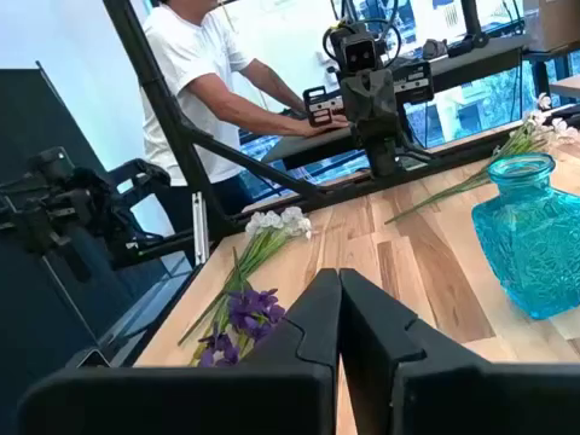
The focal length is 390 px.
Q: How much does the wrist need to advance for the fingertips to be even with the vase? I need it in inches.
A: 6.6
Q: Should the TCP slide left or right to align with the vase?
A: right
